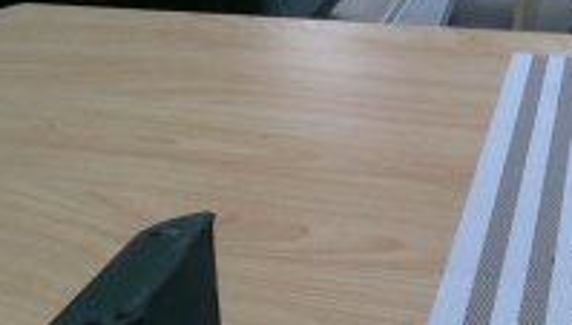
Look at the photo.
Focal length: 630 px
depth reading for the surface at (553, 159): 13.2 in.
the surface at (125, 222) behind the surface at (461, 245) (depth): 2.4 in.
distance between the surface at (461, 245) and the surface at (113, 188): 8.1 in.
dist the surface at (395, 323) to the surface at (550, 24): 63.2 in.
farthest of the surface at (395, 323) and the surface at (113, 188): The surface at (113, 188).
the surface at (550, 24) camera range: 65.0 in.
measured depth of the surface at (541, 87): 15.7 in.
